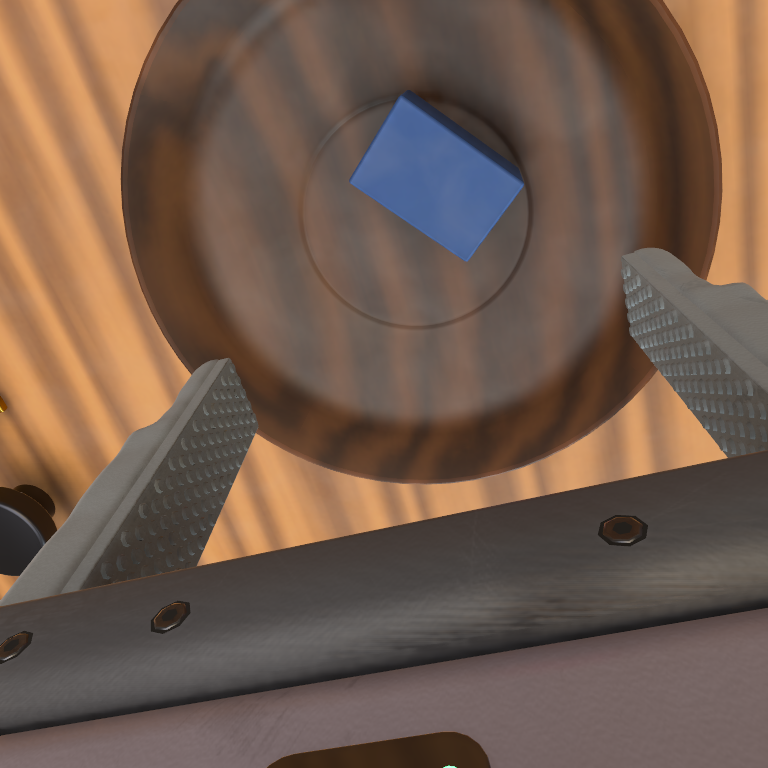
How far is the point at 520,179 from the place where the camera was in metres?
0.382

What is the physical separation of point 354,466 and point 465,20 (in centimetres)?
30.0

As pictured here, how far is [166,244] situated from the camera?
0.438 metres

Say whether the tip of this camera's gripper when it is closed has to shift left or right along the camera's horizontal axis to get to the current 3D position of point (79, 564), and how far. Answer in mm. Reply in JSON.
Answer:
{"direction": "left", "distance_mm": 64}

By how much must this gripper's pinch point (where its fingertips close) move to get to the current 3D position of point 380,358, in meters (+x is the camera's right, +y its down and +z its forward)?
(-0.015, -0.009, 0.308)

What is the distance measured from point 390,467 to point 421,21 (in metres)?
0.294

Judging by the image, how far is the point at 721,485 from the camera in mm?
68

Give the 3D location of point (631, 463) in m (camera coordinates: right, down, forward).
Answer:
(0.199, 0.064, 0.526)

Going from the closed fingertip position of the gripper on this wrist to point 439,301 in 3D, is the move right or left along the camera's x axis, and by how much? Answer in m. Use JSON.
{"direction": "right", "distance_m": 0.028}

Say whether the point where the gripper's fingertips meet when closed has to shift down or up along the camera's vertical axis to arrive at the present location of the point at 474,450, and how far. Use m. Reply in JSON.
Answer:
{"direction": "down", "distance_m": 0.059}

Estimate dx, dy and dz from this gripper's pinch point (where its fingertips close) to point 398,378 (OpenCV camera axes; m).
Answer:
(-0.001, 0.006, 0.311)

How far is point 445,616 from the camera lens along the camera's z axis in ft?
0.205

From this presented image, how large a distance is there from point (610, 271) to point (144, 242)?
30.8cm

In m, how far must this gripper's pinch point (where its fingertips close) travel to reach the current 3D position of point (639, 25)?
0.267

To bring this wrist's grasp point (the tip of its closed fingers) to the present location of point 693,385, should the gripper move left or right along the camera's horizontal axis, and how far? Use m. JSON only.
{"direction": "right", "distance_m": 0.051}

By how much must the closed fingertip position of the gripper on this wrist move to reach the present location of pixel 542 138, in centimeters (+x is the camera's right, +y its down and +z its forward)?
(8.8, -14.4, 22.5)

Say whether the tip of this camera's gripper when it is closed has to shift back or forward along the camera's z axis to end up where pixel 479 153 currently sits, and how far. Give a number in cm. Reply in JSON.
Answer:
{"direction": "forward", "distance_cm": 19.1}

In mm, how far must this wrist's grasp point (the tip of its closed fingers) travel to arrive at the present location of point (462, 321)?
298

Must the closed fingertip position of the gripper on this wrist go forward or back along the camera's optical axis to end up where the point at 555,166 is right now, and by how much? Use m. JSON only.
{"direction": "forward", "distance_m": 0.232}

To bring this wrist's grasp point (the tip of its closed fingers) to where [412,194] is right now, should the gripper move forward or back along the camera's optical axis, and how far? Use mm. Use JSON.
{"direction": "forward", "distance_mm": 206}
